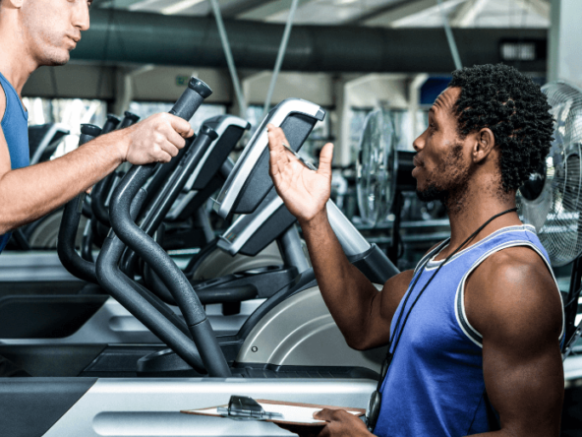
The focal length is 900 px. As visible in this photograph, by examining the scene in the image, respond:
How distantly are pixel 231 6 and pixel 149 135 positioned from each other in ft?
40.7

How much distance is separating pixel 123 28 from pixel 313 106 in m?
8.10

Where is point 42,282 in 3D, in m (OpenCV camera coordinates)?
(-0.83, 0.22, 2.94)

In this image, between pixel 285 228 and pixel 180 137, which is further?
pixel 285 228

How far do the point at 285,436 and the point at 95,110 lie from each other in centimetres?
1344

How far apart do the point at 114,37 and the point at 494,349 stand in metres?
8.61

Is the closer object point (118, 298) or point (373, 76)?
point (118, 298)

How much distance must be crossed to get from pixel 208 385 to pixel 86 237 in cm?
190

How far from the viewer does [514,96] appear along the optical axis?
44.9 inches

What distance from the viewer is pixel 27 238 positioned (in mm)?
3617

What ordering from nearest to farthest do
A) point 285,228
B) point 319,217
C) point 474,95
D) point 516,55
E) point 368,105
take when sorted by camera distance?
point 474,95 → point 319,217 → point 285,228 → point 516,55 → point 368,105

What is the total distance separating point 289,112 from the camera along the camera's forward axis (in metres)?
1.53

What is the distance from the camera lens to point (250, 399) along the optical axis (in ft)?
3.57

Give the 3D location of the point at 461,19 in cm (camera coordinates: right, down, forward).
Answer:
(298, -350, 1612)

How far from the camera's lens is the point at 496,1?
53.8 ft

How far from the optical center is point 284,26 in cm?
1084

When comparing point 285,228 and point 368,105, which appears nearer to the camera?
point 285,228

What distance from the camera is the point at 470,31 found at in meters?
11.8

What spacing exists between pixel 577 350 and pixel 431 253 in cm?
319

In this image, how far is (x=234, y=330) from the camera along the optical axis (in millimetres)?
2229

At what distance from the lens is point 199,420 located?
1.27 meters

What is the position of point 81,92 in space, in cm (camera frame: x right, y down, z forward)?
(-328, -198, 1381)

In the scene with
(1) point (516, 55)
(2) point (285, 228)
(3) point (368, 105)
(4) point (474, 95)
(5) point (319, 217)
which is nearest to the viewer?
(4) point (474, 95)
